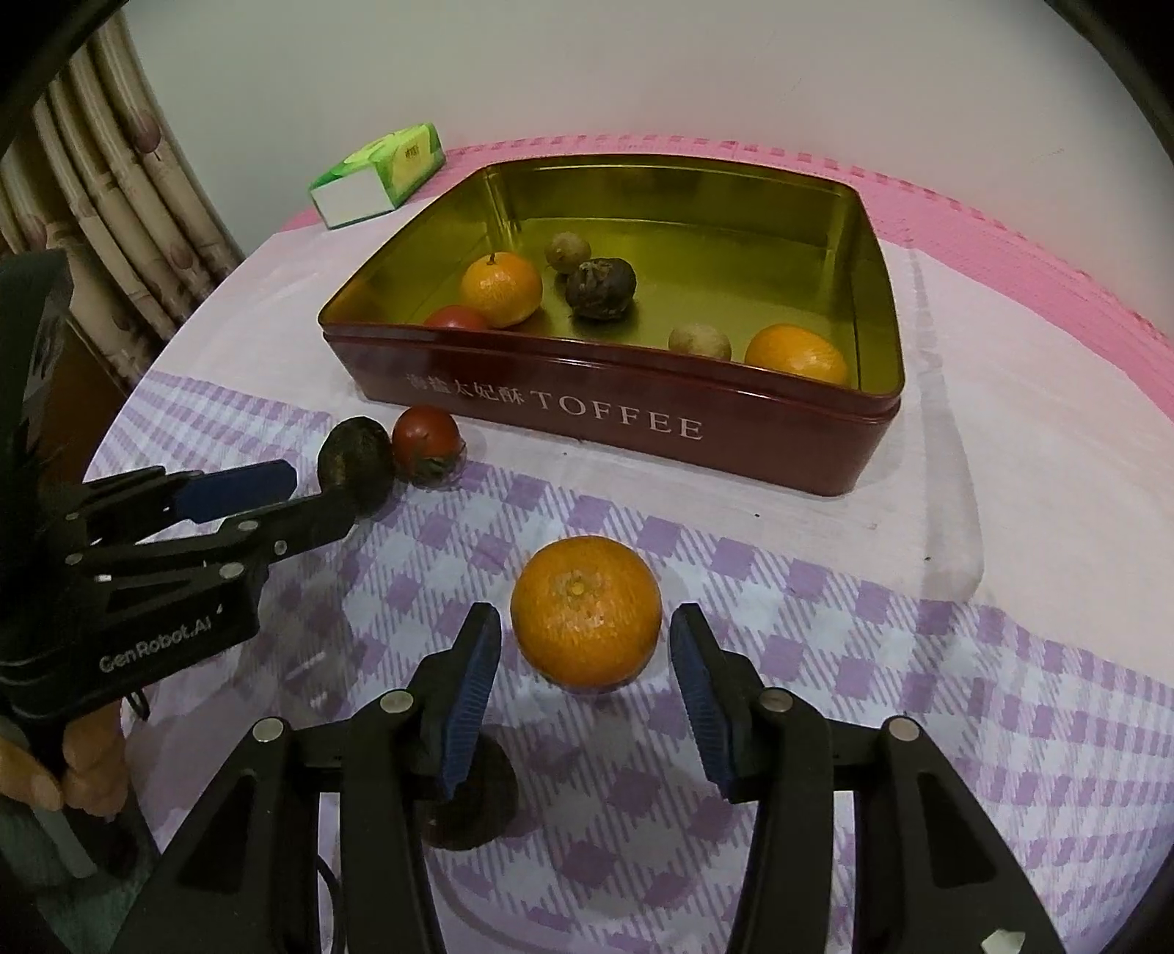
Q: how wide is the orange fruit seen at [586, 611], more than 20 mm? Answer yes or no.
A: yes
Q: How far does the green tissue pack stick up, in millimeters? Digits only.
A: 59
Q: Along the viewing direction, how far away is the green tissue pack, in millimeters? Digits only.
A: 318
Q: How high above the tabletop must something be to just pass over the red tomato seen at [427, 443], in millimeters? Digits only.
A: 23
